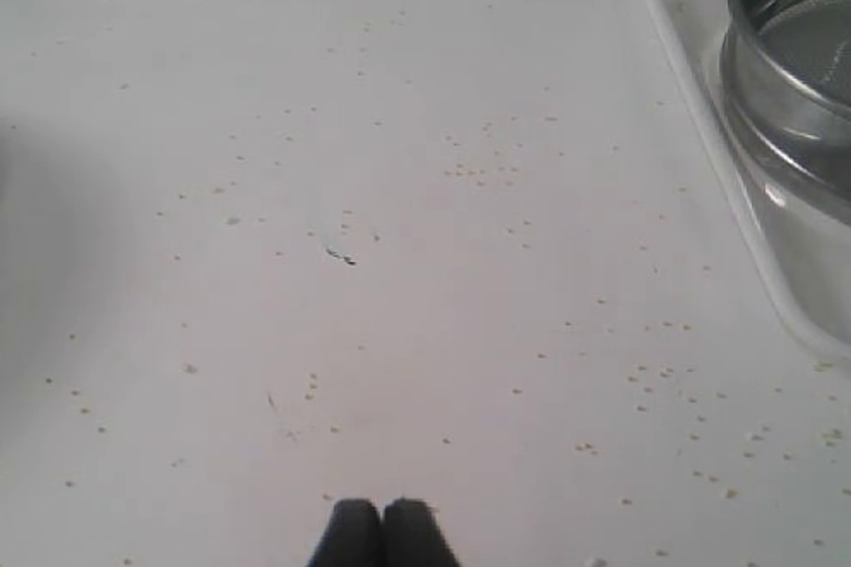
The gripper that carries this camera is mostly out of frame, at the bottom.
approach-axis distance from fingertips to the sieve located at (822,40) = 0.308 m
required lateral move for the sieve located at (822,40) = Right
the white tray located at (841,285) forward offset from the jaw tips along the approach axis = 0.185 m
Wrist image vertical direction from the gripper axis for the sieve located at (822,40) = Up
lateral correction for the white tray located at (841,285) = Right
